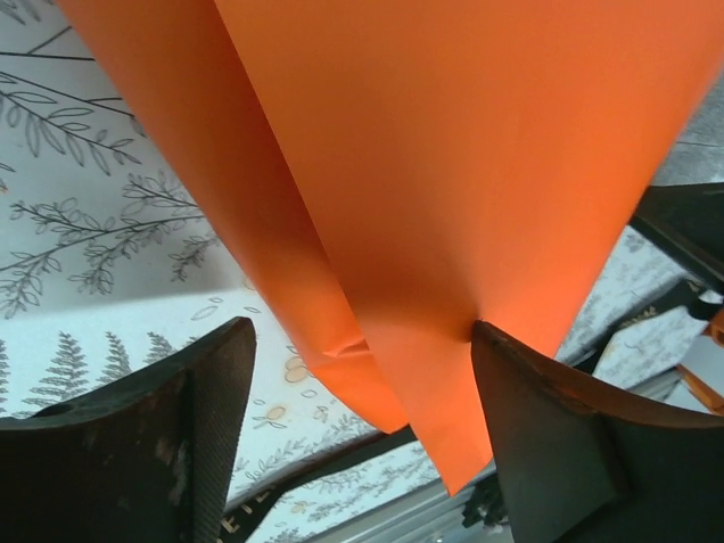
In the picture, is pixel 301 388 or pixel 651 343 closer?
pixel 301 388

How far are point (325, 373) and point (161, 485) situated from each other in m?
0.102

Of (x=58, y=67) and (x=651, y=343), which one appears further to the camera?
(x=651, y=343)

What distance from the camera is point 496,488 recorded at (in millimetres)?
440

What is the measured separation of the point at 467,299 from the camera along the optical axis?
14.8 cm

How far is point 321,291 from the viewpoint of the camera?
5.96 inches

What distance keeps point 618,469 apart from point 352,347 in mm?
115

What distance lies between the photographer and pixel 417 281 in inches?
5.26

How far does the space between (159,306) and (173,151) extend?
0.187 feet

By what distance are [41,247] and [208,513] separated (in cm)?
8.4

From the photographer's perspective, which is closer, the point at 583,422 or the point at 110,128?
the point at 583,422

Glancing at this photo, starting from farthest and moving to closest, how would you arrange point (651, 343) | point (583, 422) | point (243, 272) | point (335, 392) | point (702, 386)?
1. point (702, 386)
2. point (651, 343)
3. point (335, 392)
4. point (243, 272)
5. point (583, 422)

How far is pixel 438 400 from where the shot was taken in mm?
165

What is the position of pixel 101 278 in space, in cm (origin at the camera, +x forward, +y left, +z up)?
(13.3, 7.9, -0.2)

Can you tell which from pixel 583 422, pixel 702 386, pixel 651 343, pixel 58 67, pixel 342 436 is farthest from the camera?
pixel 702 386

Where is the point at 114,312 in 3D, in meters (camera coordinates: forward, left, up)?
(0.141, 0.079, -0.013)

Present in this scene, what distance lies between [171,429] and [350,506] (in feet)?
0.843

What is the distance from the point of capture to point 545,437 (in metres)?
0.087

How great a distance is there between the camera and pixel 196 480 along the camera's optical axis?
9.8 cm

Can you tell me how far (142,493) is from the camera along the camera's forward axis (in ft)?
0.246

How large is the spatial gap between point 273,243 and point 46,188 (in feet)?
0.199

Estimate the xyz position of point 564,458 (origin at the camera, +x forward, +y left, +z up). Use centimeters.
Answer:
(7.9, -3.6, -3.3)

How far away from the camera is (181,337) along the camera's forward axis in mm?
159
